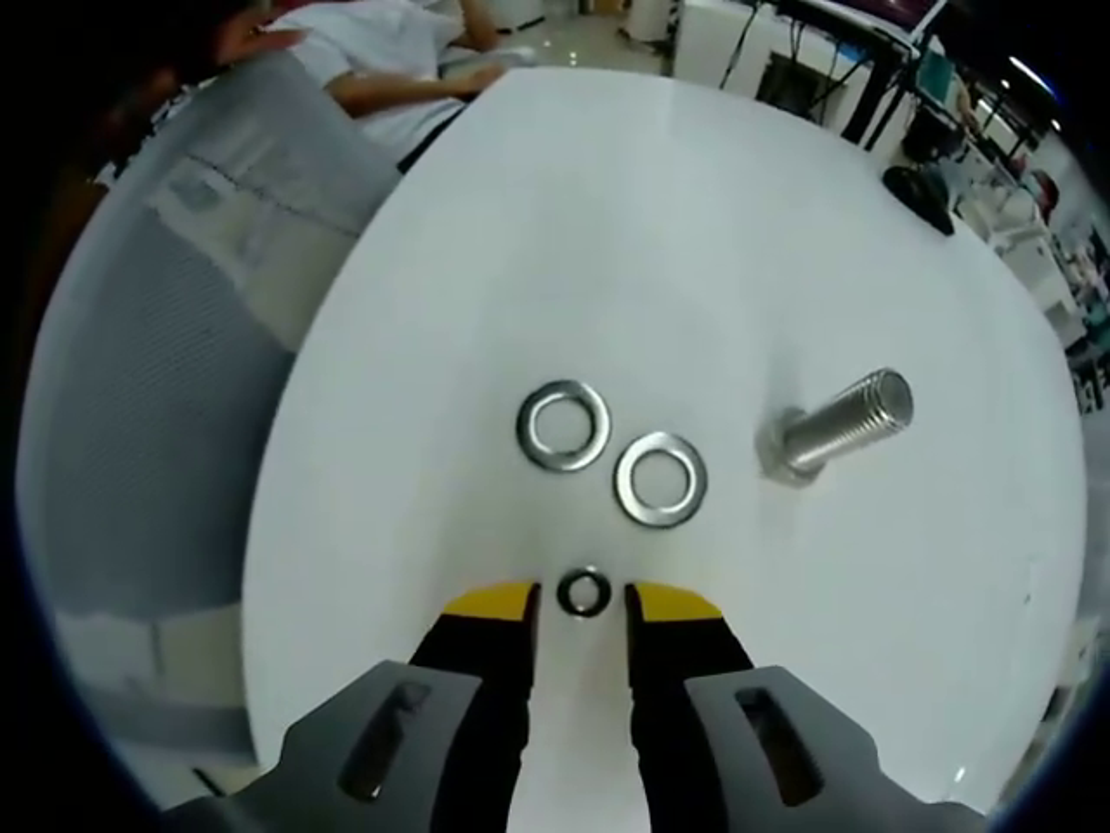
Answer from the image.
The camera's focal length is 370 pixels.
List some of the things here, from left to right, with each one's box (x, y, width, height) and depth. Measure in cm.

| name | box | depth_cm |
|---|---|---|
| silver metal washer | [517, 380, 95, 92] | 13.6 |
| small black ring | [557, 567, 55, 51] | 12.2 |
| silver metal washer | [614, 432, 94, 96] | 13.4 |
| silver metal bolt | [756, 368, 158, 118] | 11.4 |

